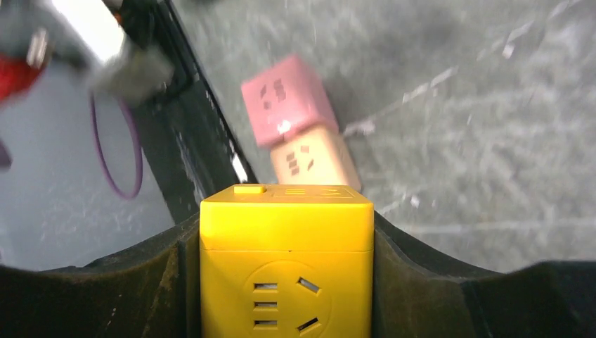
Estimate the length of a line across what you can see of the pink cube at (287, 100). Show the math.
Physical span: about 6.1 cm
Edges: (276, 64), (297, 133)
Span in the image = sqrt((297 - 276)^2 + (133 - 64)^2) = 72 px
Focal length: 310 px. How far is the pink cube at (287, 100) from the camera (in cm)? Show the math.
Depth = focal length * physical span / span in the image = 310 * 6.1 / 72 = 26.3 cm
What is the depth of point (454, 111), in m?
0.259
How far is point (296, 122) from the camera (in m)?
0.241
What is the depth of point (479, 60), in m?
0.250
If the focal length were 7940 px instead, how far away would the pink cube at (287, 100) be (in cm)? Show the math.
Depth = focal length * physical span / span in the image = 7940 * 6.1 / 72 = 672.7 cm
